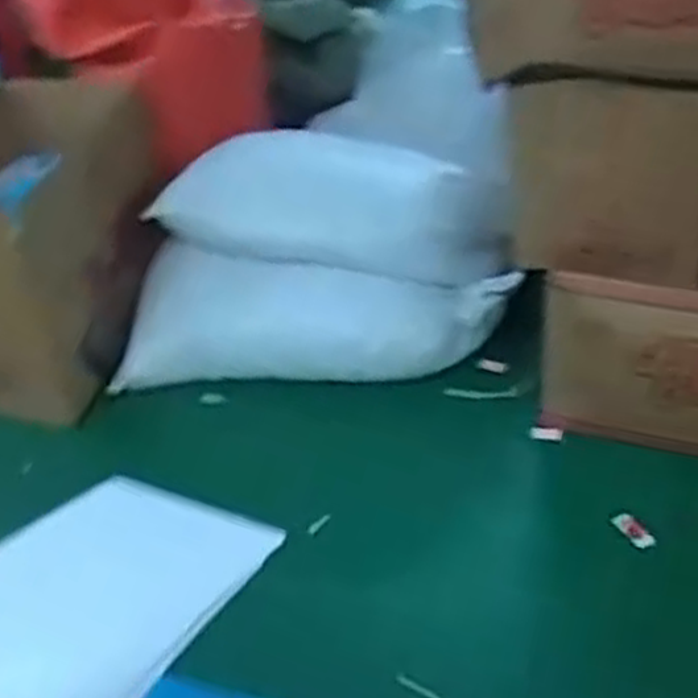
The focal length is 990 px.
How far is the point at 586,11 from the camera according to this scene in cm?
115.5

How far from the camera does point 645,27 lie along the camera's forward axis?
1.145 meters

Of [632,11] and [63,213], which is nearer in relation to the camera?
[632,11]

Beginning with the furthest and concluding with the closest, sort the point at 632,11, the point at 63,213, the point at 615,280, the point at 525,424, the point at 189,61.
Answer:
1. the point at 63,213
2. the point at 189,61
3. the point at 525,424
4. the point at 615,280
5. the point at 632,11

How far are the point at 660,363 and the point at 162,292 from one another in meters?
0.843

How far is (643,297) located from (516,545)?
398 mm

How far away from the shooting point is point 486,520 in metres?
1.484

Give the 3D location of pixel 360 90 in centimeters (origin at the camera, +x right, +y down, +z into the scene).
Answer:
(2.5, -55.7, 211.7)

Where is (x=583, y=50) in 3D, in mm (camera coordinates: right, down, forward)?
(281, -358, 1189)

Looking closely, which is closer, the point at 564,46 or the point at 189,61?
the point at 564,46

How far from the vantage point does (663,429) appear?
1536mm

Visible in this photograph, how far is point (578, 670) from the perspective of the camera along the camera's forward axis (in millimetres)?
1329

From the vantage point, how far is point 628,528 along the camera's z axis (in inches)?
56.30

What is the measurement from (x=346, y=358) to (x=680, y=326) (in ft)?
1.965

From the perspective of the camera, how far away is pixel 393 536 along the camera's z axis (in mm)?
1498

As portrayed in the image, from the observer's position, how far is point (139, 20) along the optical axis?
1857 mm

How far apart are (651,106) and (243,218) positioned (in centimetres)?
82.8

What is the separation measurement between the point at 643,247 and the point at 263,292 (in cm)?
66.9

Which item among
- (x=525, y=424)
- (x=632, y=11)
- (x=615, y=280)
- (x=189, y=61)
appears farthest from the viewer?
(x=189, y=61)

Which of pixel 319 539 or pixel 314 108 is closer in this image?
pixel 319 539

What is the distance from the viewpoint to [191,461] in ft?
5.653

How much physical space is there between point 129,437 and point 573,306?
809mm

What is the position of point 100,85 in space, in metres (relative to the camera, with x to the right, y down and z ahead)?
(-0.486, -0.516, 1.903)
